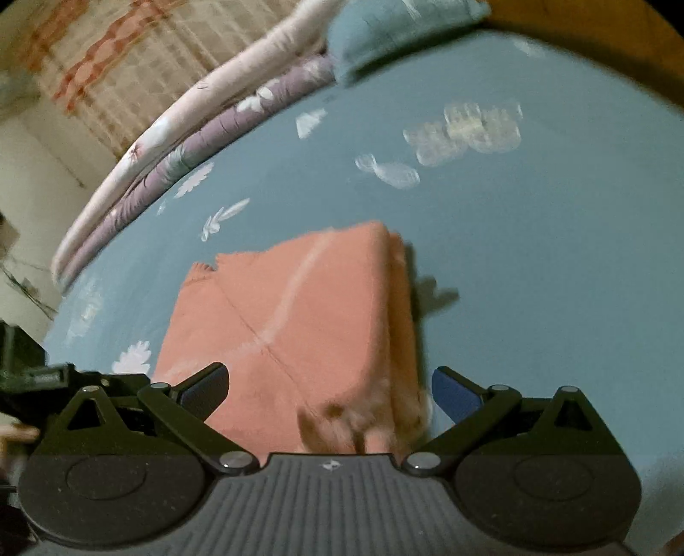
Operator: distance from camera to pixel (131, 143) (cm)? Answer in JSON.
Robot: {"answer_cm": 207.7}
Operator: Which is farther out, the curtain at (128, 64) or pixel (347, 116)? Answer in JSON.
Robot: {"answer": "curtain at (128, 64)"}
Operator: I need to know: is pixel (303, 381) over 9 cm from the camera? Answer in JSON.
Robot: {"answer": true}
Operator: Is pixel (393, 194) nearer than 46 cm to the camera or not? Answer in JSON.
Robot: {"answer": true}
